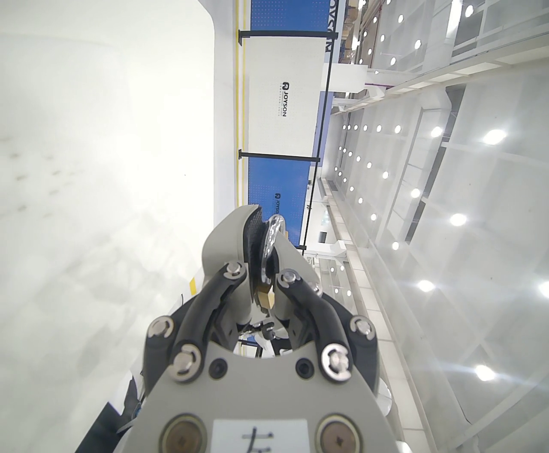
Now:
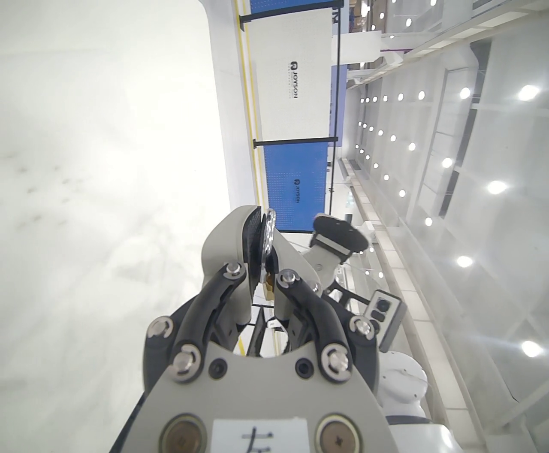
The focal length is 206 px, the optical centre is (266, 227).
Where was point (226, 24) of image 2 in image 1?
[226, 36]
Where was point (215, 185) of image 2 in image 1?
[202, 191]
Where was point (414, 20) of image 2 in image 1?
[398, 60]
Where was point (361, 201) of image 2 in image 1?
[336, 220]
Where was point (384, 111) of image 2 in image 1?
[363, 140]
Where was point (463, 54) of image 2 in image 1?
[438, 96]
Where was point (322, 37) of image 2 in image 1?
[314, 63]
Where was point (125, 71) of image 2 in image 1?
[131, 70]
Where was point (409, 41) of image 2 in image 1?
[391, 79]
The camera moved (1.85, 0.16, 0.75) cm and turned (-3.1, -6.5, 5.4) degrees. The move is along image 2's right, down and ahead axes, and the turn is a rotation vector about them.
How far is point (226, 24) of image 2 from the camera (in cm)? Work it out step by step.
Match in image 1: (226, 36)
Lens distortion: too large to triangulate
Depth by eye ~ 195.7 cm
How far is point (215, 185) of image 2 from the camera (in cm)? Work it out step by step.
Match in image 1: (202, 191)
Lens distortion: small
Without the rotation = (202, 191) rotated by (3.1, 6.5, -5.4) degrees = (223, 186)
Parallax in x = 223 - 215 = 8 px, too small to triangulate
Depth by eye ~ 52.9 cm
